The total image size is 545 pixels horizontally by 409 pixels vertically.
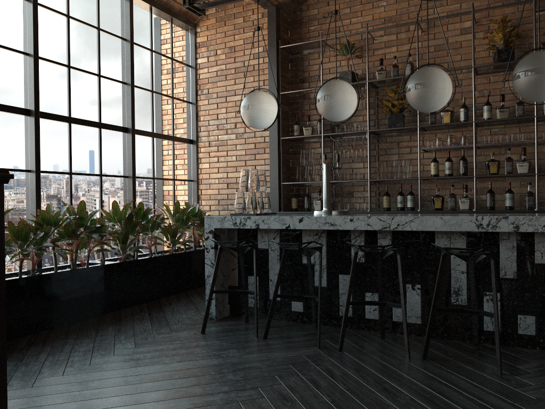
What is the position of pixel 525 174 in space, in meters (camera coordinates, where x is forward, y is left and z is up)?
(4.72, -2.53, 0.30)

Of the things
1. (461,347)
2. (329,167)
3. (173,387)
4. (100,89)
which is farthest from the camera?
(100,89)

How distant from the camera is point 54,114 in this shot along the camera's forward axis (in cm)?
457

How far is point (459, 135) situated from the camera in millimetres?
5338

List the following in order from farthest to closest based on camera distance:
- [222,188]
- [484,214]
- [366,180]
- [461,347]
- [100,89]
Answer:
1. [222,188]
2. [366,180]
3. [100,89]
4. [484,214]
5. [461,347]

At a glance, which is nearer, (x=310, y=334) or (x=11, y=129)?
(x=310, y=334)

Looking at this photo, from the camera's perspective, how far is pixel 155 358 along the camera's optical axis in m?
3.08

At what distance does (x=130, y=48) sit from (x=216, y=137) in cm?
157

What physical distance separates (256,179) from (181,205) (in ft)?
7.68

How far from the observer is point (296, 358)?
10.0 ft

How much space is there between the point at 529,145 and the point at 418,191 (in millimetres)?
1239

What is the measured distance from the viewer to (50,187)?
4542 mm

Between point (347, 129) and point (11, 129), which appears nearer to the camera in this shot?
point (11, 129)

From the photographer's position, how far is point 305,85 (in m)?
6.19

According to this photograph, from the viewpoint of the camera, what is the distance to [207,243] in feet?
13.4

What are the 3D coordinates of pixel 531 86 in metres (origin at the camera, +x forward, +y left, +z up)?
(3.14, -1.72, 0.79)

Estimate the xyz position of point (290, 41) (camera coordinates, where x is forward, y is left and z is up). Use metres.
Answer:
(6.30, -0.25, 2.18)

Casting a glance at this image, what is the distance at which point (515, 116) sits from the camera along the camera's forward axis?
5.07 meters

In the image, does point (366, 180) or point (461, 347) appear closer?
point (461, 347)

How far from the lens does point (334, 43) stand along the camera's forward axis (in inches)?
237

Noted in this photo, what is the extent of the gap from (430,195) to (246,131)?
243 cm

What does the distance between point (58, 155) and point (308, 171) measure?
287 cm

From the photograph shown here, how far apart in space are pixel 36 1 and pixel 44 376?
11.1 feet
